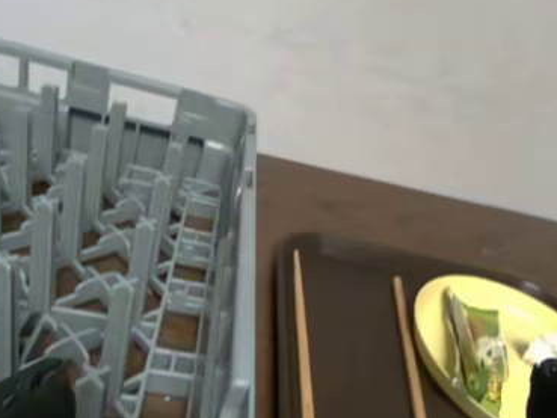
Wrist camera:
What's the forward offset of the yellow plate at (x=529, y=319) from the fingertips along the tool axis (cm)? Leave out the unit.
29.5

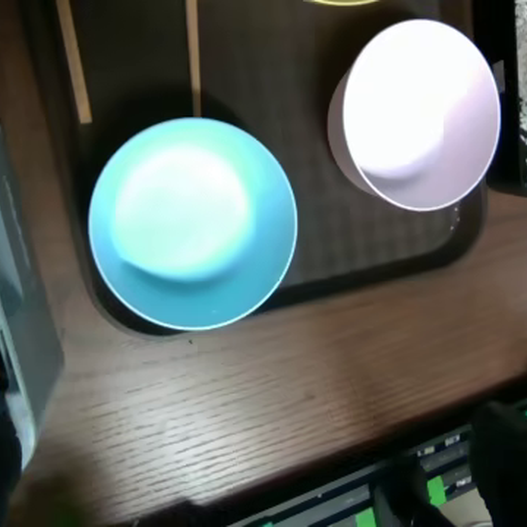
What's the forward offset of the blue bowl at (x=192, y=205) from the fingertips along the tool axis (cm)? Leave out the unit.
22.5

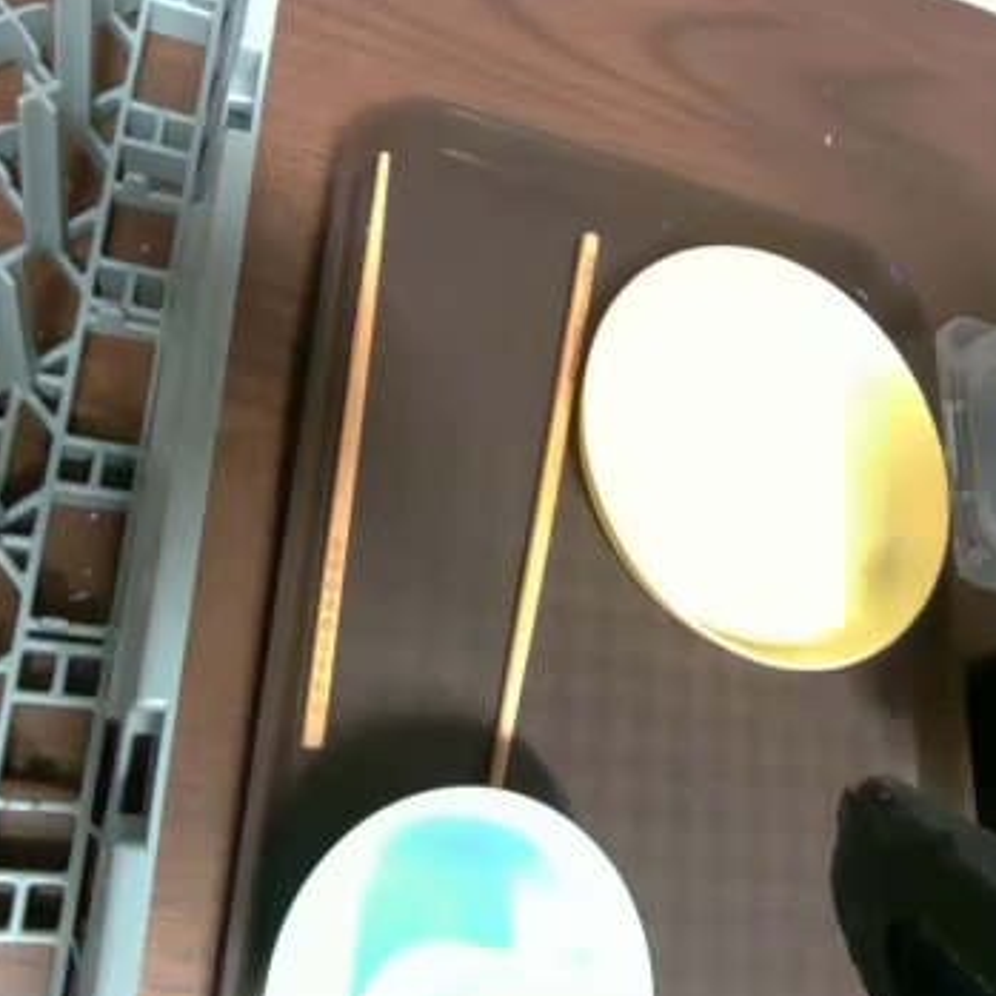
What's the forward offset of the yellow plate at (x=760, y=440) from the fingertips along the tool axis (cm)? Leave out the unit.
31.0

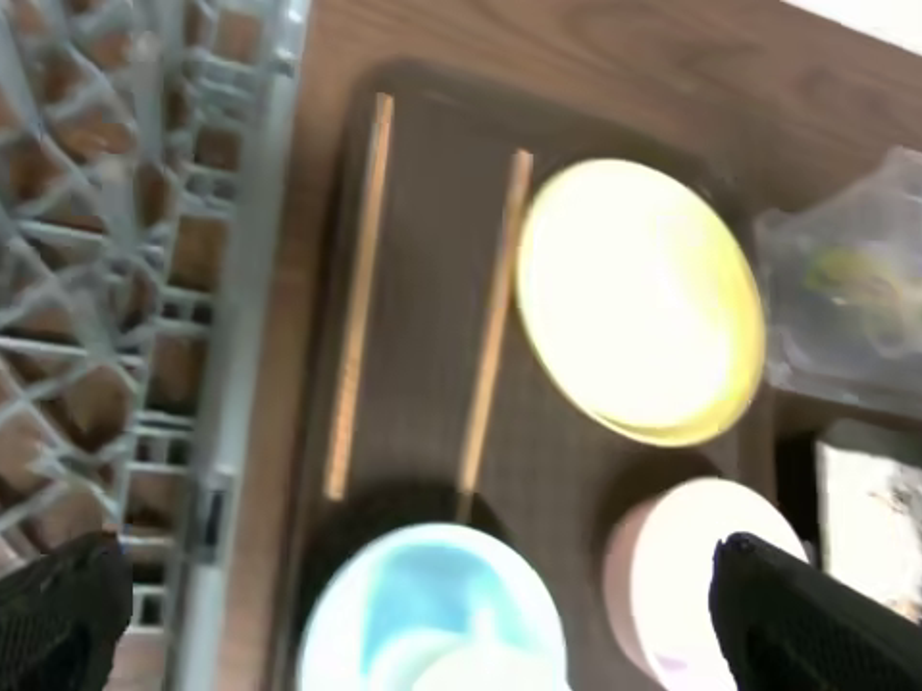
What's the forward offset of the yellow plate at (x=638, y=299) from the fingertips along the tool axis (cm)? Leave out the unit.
31.2

